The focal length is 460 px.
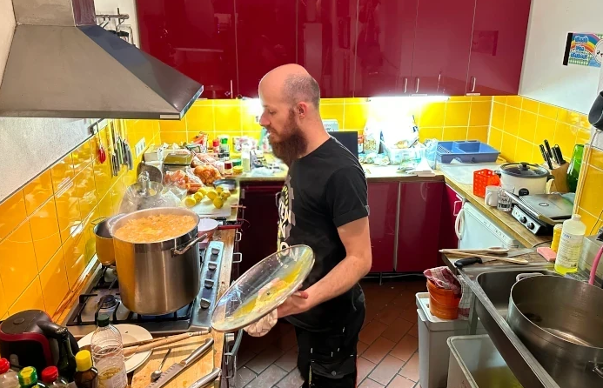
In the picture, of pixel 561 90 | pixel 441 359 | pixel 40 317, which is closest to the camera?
pixel 40 317

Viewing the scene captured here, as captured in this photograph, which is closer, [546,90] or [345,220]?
[345,220]

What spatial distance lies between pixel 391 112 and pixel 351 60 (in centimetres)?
65

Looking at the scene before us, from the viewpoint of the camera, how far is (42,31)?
132cm

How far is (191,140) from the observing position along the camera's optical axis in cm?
346

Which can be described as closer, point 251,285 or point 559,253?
point 251,285

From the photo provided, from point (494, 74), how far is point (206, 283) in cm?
251

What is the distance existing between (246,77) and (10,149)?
74.3 inches

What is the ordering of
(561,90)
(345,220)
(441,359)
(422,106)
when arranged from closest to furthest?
1. (345,220)
2. (441,359)
3. (561,90)
4. (422,106)

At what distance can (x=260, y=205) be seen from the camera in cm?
311

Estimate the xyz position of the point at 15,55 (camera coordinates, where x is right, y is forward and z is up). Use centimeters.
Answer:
(-81, 128, 39)

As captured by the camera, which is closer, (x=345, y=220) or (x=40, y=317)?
(x=40, y=317)

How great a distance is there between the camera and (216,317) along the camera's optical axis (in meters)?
1.16

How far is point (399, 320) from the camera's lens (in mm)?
2976

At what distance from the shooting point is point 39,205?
1.48 meters

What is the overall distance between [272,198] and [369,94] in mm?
970

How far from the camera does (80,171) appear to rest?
72.7 inches

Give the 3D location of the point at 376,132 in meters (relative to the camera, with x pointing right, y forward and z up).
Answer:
(0.56, 3.41, 0.46)

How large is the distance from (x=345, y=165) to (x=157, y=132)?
7.50 feet

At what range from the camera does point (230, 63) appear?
9.83 feet

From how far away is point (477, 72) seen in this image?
3161mm

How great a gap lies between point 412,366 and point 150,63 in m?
2.11

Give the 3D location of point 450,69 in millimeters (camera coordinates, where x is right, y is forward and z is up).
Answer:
(1015, 3124, 853)
